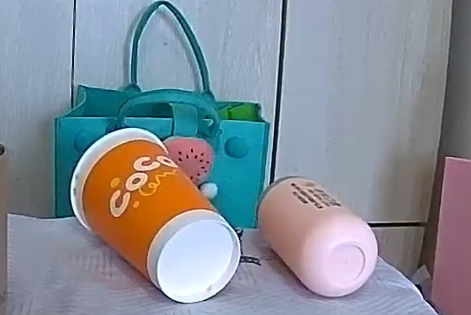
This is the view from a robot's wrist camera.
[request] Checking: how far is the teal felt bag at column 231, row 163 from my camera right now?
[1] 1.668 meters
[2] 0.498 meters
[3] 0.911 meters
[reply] 3
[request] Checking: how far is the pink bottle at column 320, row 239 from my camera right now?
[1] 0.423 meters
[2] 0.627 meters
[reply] 1
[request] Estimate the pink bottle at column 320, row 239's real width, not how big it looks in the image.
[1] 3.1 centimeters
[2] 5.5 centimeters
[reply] 2
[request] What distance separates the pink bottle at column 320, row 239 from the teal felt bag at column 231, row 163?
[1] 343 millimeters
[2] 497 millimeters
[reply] 2
